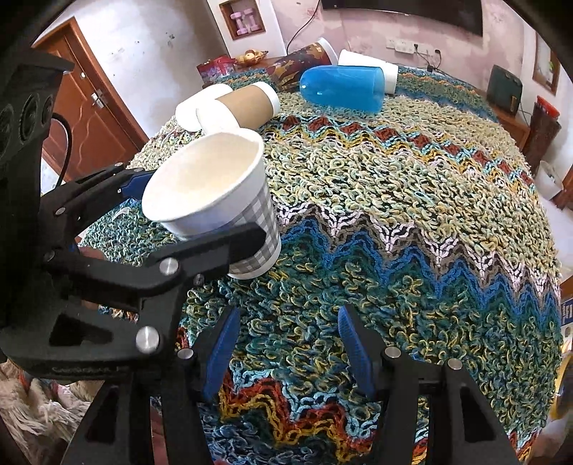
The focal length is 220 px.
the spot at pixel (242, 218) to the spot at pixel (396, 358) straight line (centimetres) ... 8.7
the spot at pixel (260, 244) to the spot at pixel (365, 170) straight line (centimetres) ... 13.4
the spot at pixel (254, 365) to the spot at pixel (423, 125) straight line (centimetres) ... 30.0
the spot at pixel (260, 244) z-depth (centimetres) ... 10.0
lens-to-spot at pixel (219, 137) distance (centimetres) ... 11.6
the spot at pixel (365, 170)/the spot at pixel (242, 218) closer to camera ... spot at pixel (242, 218)
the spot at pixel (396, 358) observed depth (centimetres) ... 6.9
